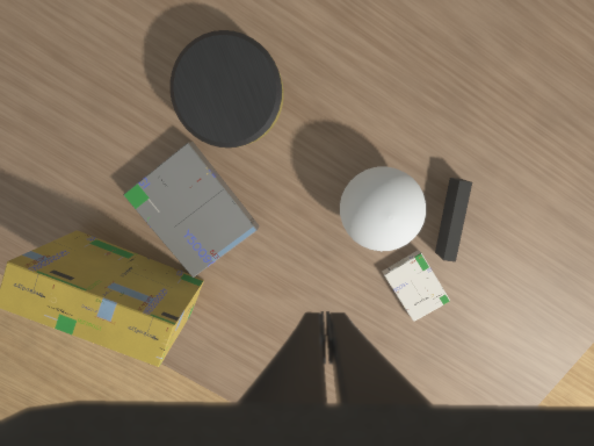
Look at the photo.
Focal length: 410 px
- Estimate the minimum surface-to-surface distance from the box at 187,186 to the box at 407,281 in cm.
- 12 cm
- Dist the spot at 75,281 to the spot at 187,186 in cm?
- 11 cm
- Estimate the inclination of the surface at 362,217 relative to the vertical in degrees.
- 54 deg
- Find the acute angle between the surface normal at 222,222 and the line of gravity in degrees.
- 0 deg
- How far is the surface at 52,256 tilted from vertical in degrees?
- 0 deg
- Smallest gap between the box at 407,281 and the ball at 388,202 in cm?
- 3 cm
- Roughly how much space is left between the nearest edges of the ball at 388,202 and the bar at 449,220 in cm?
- 3 cm
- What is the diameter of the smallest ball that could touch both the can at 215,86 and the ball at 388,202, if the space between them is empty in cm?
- 8 cm
